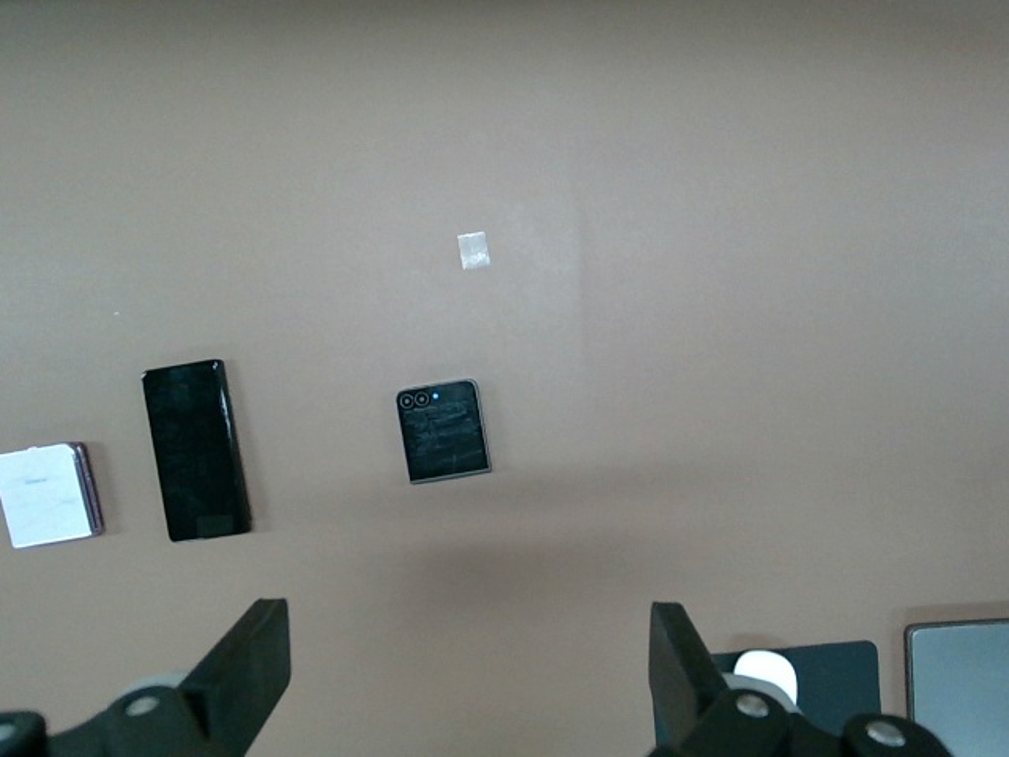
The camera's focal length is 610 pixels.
In reality, the slim black phone at <186, 398> is 3.0 inches wide.
In reality, the small black phone at <439, 413> is 2.9 inches wide.
The longest side of the slim black phone at <186, 398> is approximately 6.2 inches.
Between the slim black phone at <186, 398> and the small black phone at <439, 413>, the distance is 8.9 inches.
The slim black phone at <186, 398> lies at roughly 21.4 inches from the camera.
